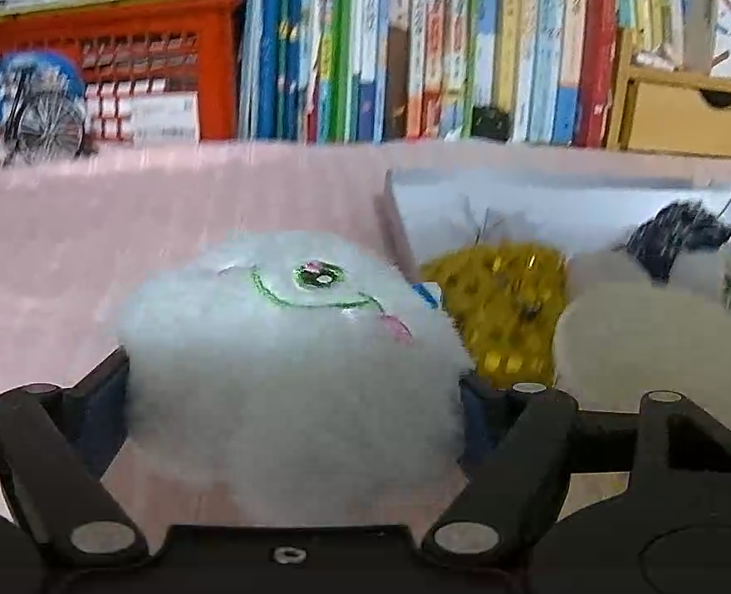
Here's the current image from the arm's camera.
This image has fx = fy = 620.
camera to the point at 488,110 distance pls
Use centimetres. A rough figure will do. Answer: Approx. 61 cm
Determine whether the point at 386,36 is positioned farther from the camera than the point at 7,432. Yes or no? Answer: Yes
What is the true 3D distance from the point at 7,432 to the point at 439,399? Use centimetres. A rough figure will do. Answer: Approx. 8 cm
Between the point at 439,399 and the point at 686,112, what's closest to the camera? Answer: The point at 439,399
